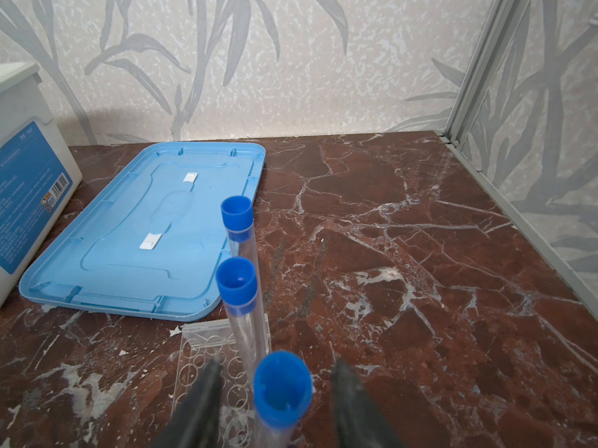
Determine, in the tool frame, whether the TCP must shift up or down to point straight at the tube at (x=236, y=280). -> Up
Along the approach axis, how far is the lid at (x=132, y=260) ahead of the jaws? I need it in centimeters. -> Approx. 20.5 centimeters
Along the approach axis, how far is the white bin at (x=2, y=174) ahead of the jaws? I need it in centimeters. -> Approx. 23.7 centimeters
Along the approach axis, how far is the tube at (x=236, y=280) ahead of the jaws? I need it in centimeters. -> Approx. 1.9 centimeters
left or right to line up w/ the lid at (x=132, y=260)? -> Left
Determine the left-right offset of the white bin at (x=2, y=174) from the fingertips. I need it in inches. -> Left 12.6 inches
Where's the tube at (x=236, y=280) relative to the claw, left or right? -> Left
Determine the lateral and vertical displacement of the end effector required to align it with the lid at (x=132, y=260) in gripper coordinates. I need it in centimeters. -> Left 17.4 centimeters and down 9.1 centimeters
